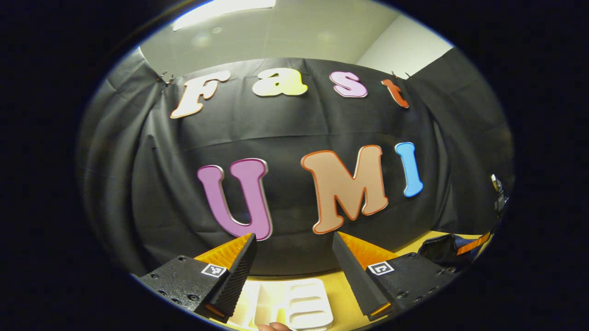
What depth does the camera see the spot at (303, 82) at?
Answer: 54.4 cm.
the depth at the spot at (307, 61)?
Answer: 61.2 cm.
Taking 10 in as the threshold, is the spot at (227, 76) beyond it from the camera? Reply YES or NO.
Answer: YES.
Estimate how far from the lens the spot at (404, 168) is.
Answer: 52.3 cm.
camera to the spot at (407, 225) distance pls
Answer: 48.7 cm.
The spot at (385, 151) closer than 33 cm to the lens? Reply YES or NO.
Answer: NO.
